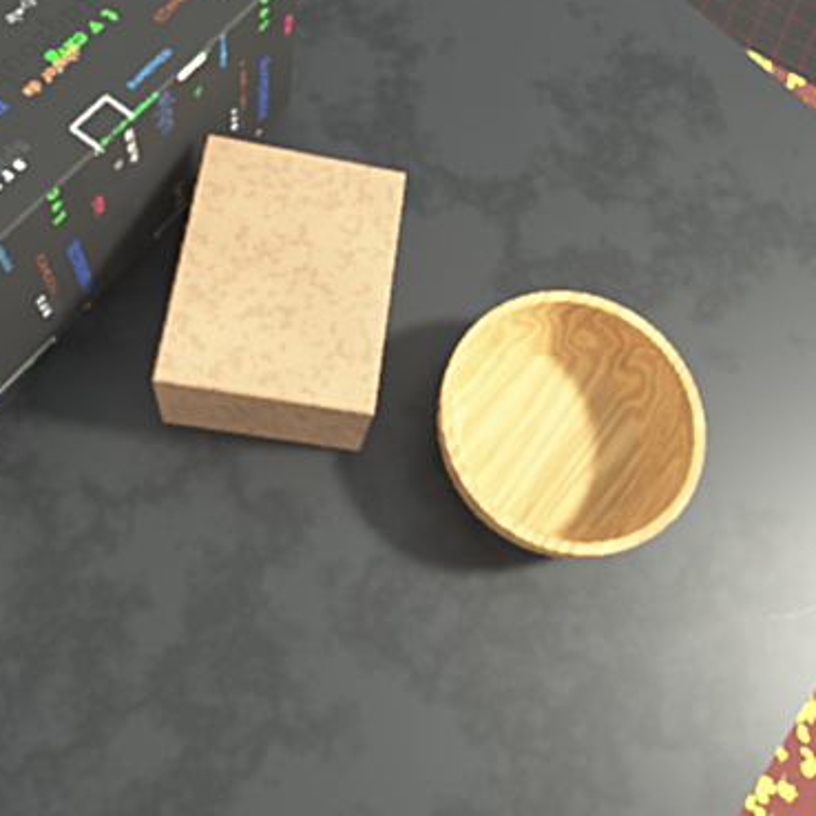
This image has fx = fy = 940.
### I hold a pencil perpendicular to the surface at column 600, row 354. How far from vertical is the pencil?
about 61 deg

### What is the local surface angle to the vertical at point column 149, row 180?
about 0 deg

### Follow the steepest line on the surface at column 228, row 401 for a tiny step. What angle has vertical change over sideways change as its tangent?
about 89 deg

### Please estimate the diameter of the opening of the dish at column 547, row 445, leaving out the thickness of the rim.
about 8.4 cm

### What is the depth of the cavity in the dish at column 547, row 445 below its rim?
about 2.9 cm

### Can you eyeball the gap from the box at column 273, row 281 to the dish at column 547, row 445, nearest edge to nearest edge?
about 2.2 cm

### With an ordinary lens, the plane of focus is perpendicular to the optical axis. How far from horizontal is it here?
about 21 deg

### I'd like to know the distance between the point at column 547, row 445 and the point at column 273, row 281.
about 11.3 cm

